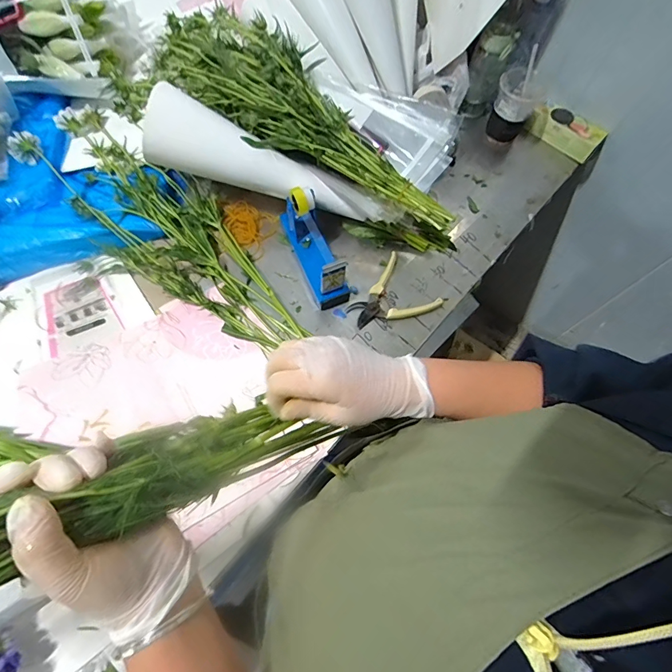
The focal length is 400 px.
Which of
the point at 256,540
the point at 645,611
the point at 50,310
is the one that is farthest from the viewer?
the point at 50,310

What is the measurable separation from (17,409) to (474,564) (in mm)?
685

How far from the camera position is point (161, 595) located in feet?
0.792

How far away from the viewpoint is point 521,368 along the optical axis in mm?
369

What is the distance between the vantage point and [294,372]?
0.325 metres

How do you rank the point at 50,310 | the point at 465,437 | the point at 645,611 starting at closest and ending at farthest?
the point at 645,611 < the point at 465,437 < the point at 50,310

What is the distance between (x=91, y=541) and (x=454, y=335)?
101.6 cm

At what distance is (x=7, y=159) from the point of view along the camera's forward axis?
0.739 m

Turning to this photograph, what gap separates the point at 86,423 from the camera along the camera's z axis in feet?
1.988

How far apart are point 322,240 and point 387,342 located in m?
0.213

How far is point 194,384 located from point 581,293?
93.8 centimetres

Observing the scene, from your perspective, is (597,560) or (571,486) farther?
(571,486)

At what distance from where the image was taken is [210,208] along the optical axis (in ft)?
2.405

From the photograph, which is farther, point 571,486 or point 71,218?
point 71,218

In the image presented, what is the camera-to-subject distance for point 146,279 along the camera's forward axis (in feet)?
2.307

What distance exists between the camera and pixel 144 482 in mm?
250

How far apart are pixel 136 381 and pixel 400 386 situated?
478 mm

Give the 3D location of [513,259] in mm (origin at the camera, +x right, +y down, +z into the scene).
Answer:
(479, -207, 1079)

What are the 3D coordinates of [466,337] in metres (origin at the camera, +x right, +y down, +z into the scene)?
(0.385, 0.004, 1.180)

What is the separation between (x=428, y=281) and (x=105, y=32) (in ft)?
2.804

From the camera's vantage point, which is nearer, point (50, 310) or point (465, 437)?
point (465, 437)

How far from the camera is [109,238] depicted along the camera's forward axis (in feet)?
2.284

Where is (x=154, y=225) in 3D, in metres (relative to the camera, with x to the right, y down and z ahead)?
(-0.320, -0.195, 0.705)
